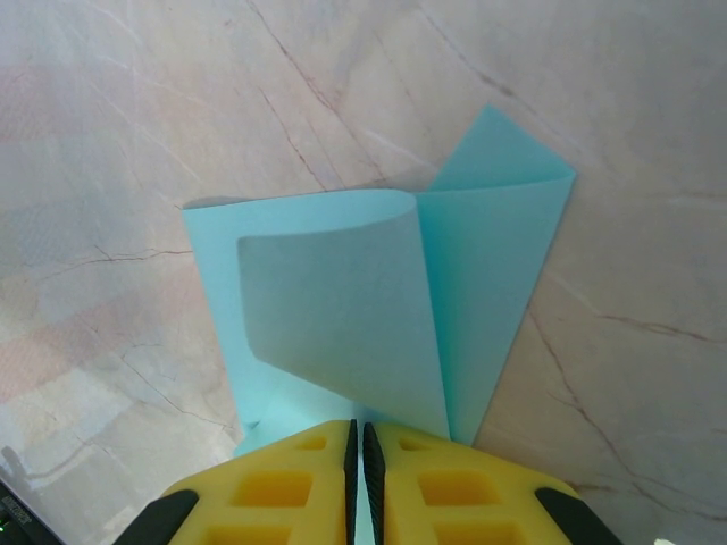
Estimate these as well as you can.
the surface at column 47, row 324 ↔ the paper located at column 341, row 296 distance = 159 mm
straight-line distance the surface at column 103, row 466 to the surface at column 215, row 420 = 122 mm
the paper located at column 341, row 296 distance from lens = 81 mm
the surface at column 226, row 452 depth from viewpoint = 132 mm
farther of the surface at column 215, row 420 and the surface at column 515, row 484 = the surface at column 215, row 420
